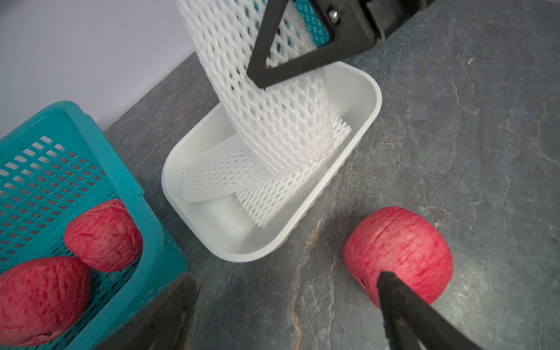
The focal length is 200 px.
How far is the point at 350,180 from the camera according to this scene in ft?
0.812

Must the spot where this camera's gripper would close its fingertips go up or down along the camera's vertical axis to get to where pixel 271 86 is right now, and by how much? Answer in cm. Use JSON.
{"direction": "up", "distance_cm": 10.6}

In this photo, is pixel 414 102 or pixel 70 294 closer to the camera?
pixel 70 294

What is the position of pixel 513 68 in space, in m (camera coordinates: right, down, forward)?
(0.332, -0.140, 0.281)

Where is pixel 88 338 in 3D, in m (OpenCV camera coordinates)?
(-0.120, 0.097, 0.122)

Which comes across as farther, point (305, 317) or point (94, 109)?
point (94, 109)

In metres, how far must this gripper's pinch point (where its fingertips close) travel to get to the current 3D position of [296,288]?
0.130

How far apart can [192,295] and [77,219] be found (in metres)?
0.195

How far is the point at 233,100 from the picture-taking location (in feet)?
0.464

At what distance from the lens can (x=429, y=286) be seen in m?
0.140

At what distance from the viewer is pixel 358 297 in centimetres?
19.5

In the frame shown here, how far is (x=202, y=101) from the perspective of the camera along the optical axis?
0.354 metres

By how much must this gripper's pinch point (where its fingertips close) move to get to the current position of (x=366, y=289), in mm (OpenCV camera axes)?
(67, 37, 63)

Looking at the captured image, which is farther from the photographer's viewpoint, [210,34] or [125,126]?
[125,126]

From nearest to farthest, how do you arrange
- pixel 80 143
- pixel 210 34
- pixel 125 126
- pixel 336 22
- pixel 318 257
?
1. pixel 336 22
2. pixel 210 34
3. pixel 318 257
4. pixel 80 143
5. pixel 125 126

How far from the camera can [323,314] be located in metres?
0.194

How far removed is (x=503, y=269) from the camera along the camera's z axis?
186 mm

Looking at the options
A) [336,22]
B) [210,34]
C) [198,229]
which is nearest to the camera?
[336,22]

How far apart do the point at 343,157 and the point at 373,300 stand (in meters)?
0.114

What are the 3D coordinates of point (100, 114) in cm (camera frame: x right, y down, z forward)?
(-34.9, -10.4, 37.7)

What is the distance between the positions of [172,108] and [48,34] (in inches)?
7.15

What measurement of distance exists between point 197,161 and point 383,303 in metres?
0.222

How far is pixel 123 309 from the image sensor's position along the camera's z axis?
0.126 metres

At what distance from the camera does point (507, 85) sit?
27.1 cm

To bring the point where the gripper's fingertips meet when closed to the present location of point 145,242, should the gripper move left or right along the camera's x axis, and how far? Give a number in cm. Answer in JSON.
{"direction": "left", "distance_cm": 9.9}

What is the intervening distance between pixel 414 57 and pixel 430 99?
0.088m

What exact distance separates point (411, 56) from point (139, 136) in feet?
1.560
